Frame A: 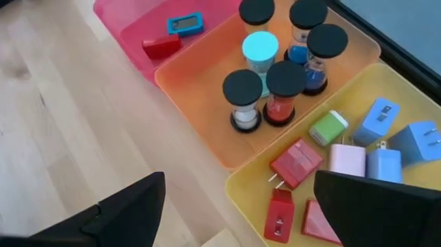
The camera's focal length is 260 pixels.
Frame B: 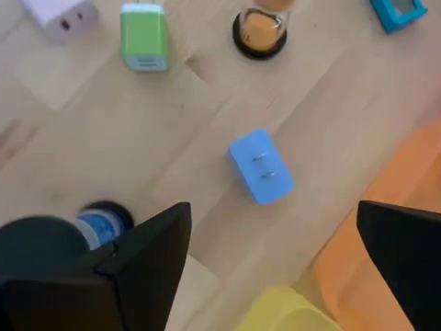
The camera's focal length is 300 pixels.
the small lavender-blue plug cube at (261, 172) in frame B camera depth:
20 centimetres
